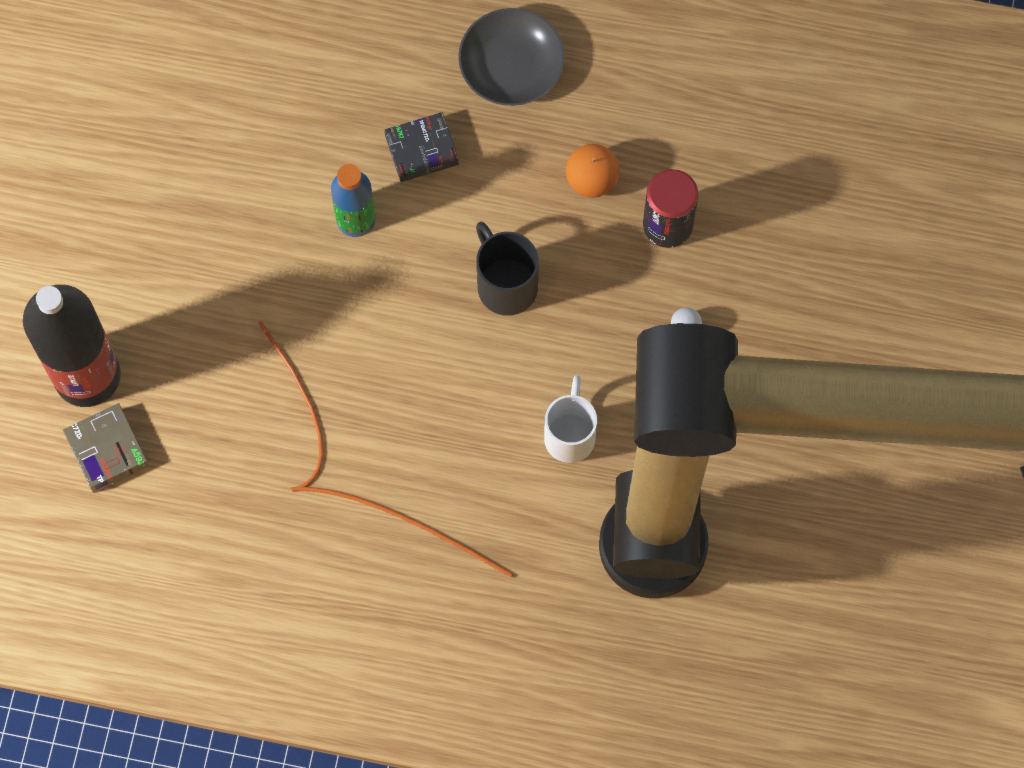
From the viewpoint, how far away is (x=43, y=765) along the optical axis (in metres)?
4.166

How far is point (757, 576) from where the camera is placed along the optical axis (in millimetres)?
3587

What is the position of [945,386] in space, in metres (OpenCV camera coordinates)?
(0.448, 0.003, 2.931)

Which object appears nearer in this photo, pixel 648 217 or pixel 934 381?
pixel 934 381

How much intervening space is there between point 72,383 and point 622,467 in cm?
70.4

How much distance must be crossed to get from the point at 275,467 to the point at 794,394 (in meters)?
0.937

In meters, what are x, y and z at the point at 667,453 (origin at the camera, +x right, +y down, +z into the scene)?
(0.163, 0.073, 2.965)

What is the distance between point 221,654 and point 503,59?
34.66 inches

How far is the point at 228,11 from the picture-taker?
150.15 inches

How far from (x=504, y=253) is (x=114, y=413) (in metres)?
0.543

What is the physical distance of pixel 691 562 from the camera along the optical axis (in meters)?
3.442

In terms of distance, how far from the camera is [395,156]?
3.726 meters

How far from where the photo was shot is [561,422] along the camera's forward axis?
3.642 meters

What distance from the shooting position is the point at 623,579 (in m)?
3.550

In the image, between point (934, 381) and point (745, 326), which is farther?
point (745, 326)

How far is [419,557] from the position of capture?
359.5cm
